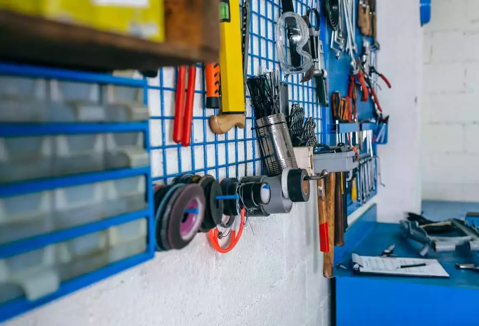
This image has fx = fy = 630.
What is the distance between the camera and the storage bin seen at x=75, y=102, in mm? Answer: 964 mm
